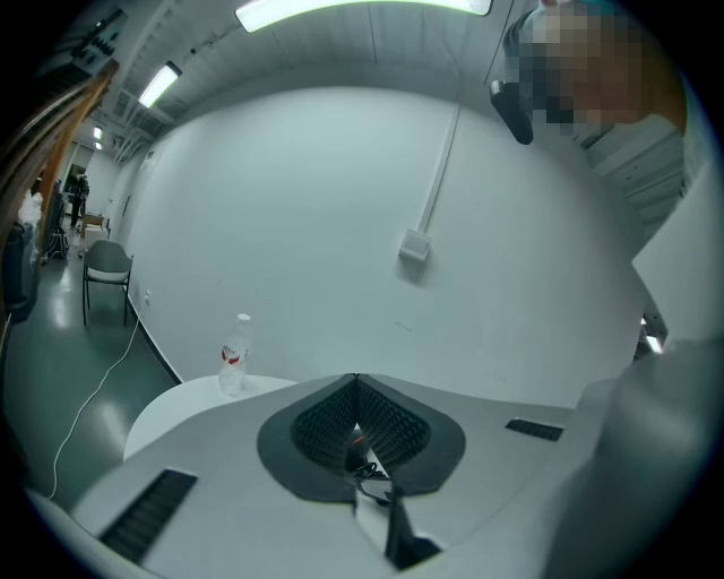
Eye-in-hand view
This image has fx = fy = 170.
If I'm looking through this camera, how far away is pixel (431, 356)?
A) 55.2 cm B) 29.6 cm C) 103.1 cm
A)
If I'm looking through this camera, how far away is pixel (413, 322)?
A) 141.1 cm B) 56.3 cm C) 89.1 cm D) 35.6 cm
B)
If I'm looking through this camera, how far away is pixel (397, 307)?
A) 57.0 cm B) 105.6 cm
A)
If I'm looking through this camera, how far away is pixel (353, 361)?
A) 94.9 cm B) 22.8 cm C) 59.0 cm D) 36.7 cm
C)
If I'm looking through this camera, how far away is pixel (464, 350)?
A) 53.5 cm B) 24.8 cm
A)
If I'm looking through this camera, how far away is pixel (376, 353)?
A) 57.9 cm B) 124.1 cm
A)
